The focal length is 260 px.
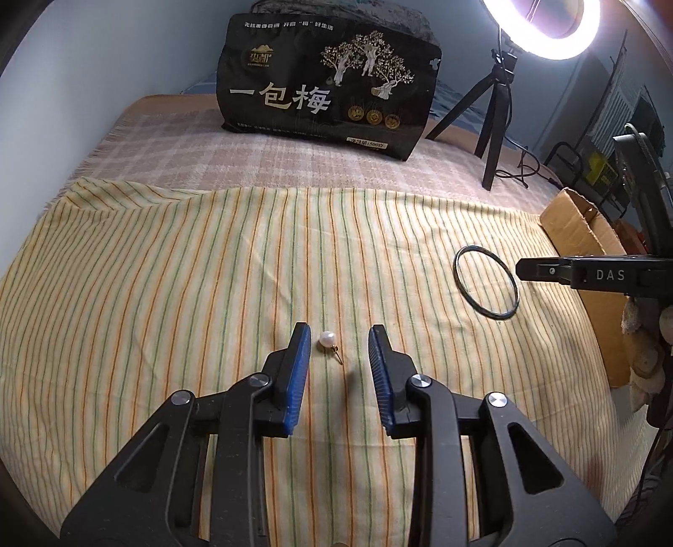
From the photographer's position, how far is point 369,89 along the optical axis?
0.732 feet

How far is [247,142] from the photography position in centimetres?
23.9

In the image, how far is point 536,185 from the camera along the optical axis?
37.3 cm

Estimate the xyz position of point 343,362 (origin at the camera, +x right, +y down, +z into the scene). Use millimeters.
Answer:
(3, 51, 129)

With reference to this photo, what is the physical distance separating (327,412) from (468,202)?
9.24 inches

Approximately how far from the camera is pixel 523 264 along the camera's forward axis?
0.174m

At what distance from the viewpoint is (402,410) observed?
2.55 inches

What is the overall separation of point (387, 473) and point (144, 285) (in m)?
0.171

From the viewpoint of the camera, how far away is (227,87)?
214 millimetres

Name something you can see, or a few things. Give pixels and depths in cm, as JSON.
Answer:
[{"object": "striped cloth", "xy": [168, 272], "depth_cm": 13.5}, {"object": "pearl earring", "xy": [327, 338], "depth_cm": 13.2}]

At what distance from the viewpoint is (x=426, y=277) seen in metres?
0.176

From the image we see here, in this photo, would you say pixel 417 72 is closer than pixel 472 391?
No

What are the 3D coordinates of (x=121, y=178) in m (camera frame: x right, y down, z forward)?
(-0.211, -0.085, 0.178)

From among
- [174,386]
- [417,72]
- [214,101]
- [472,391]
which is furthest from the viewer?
[214,101]

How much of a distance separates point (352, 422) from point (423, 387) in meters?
0.061

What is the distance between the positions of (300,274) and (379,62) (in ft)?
0.754

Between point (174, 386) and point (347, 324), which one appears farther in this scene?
point (347, 324)

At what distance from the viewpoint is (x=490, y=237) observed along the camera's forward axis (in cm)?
22.3
